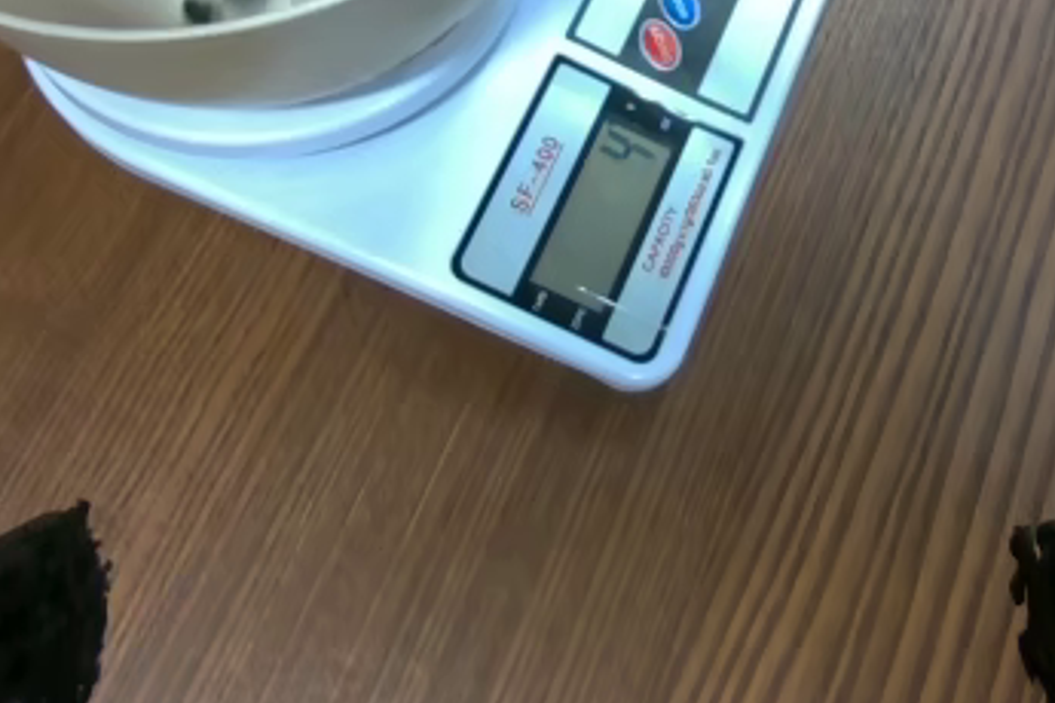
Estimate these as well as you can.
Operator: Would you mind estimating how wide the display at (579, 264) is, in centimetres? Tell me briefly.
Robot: The display at (579, 264) has a width of 2 centimetres.
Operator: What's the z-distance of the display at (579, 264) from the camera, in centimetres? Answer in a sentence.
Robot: The distance between the lens and the display at (579, 264) is 25 centimetres.
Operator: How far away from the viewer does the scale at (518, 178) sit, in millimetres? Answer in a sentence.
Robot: In this image, the depth of the scale at (518, 178) is roughly 256 millimetres.
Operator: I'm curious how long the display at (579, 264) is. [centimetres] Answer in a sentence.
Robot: The real-world length of the display at (579, 264) comes to approximately 5 centimetres.
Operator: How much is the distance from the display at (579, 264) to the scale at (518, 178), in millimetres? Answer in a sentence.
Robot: The vector from the display at (579, 264) to the scale at (518, 178) has a length of 27 millimetres.
